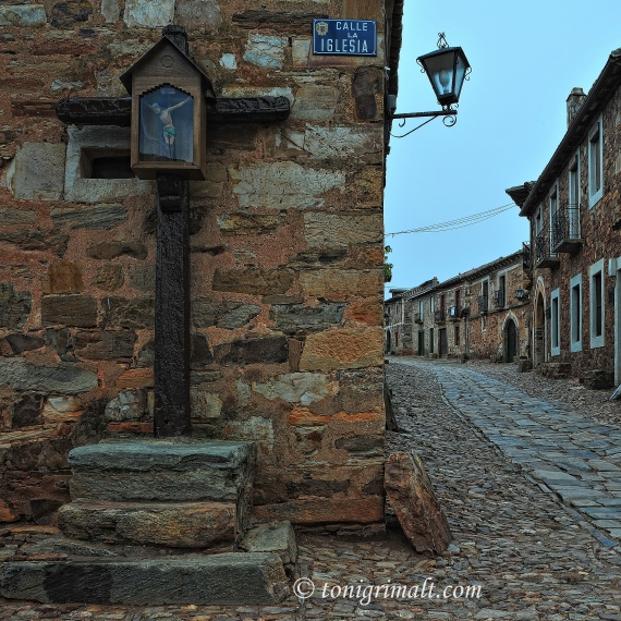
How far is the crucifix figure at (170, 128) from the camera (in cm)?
357.0
